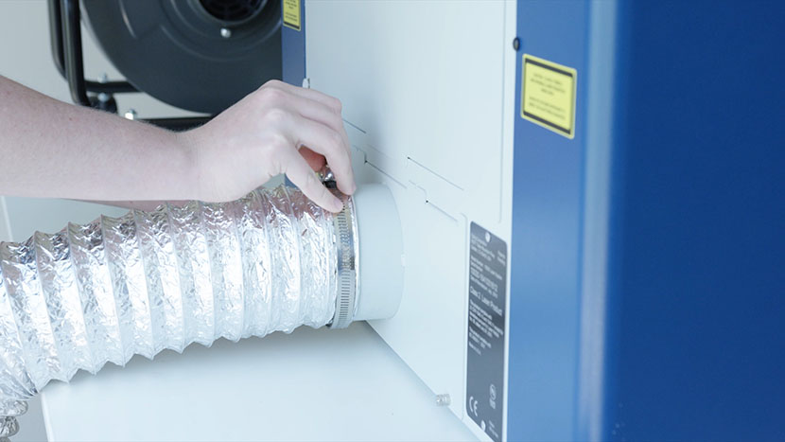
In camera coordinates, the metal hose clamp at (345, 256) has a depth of 1.133m.
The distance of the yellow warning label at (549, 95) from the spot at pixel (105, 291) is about 0.404m.
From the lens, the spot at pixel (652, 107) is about 0.849m away.
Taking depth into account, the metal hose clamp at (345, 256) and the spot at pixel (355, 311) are 0.059m apart.
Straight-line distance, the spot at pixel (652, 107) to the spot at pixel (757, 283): 0.146m.
